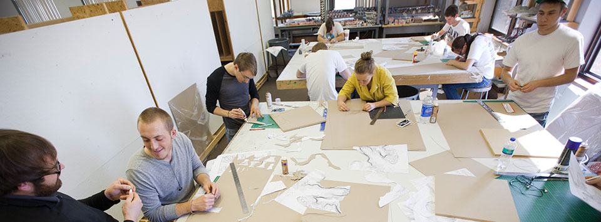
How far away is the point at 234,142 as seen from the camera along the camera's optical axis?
175 centimetres

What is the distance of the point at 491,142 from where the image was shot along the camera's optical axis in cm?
146

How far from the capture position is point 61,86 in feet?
4.88

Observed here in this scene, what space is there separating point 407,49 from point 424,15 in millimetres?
2884

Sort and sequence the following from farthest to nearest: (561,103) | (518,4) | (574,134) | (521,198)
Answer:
1. (518,4)
2. (561,103)
3. (574,134)
4. (521,198)

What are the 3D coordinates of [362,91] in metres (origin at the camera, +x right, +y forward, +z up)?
(0.56, 2.14, 0.17)

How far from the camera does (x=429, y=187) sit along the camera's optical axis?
121cm

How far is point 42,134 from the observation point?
140 centimetres

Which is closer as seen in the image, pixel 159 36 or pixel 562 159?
pixel 562 159

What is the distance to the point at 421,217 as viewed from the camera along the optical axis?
42.1 inches

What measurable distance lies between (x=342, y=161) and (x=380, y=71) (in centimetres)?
97

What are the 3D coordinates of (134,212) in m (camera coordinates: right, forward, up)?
(-0.69, 0.99, -0.42)

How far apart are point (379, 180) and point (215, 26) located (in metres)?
3.85

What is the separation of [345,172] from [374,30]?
18.8ft

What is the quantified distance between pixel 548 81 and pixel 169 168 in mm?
2648

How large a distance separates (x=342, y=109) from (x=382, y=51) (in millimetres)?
2232

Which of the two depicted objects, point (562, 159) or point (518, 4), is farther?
point (518, 4)

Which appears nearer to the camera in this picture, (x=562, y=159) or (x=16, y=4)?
(x=562, y=159)

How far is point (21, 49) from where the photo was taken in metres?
1.30

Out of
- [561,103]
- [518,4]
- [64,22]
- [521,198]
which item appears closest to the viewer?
[521,198]

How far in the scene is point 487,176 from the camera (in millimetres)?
1243

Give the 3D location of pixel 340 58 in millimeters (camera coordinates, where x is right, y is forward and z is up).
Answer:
(434, 2590, 578)

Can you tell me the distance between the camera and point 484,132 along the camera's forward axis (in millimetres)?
1557
